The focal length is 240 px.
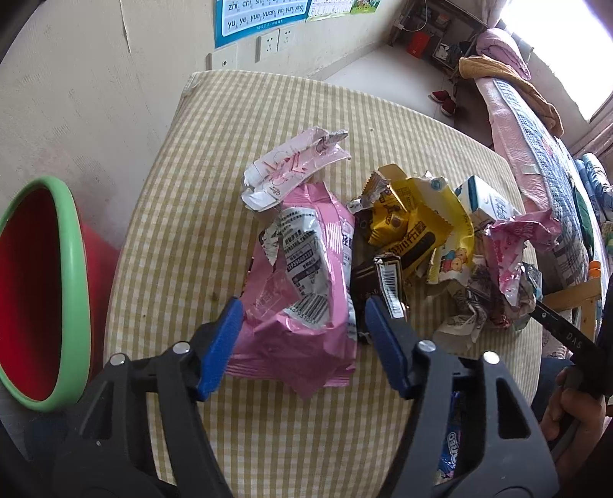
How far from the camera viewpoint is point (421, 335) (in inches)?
6.78

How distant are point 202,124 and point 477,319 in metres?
0.307

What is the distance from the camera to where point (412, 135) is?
0.858 ft

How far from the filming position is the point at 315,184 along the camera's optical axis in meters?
0.166

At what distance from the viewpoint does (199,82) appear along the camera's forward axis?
230mm

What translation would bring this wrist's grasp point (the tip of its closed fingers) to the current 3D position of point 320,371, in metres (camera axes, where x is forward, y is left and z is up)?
(-0.026, -0.008, -0.031)

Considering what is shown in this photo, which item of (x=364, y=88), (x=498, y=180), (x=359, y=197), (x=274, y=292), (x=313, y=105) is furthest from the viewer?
(x=364, y=88)

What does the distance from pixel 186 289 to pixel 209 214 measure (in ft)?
0.199

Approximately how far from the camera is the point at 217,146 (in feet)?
0.652

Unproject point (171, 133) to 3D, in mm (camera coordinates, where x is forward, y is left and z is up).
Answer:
(197, 138, 110)

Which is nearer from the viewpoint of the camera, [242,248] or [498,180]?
[242,248]

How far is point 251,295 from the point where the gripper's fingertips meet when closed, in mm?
31

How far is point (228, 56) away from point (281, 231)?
20.97 inches

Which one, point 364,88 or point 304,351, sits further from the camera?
point 364,88

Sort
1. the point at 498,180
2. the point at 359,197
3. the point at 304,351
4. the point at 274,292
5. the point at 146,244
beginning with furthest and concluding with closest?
the point at 498,180
the point at 359,197
the point at 146,244
the point at 274,292
the point at 304,351

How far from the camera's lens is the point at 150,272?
0.491ft

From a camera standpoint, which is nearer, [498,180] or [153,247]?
[153,247]

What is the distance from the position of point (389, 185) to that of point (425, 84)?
1715 mm

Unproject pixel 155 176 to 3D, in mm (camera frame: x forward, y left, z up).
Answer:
(176, 135, 57)

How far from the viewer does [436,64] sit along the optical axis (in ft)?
4.808

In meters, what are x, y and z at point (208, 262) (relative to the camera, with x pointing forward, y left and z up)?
(0.162, 0.070, -0.017)

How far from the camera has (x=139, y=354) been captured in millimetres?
126

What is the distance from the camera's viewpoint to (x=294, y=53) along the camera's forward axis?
632mm

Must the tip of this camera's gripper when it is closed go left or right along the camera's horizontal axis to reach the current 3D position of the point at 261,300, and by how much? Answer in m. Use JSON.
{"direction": "left", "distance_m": 0.024}

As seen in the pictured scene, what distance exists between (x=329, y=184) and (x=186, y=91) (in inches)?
8.84

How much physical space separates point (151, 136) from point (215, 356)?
50.0 cm

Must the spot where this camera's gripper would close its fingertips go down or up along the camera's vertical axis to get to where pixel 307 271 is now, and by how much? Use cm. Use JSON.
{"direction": "up", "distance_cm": 1.8}
